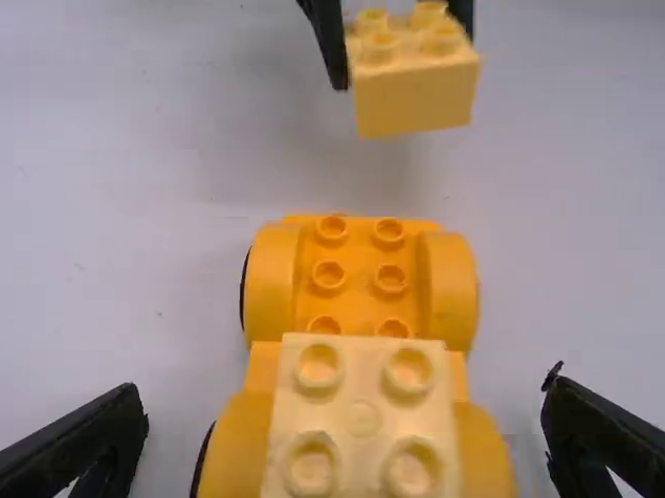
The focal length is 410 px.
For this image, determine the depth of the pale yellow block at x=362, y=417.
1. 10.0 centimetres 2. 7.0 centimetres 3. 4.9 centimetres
2
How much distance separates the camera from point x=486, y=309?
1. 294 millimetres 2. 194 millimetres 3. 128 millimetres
3
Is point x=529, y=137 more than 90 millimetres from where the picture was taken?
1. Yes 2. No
1
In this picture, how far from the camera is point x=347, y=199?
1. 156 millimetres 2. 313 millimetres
1
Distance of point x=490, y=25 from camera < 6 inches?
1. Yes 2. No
2
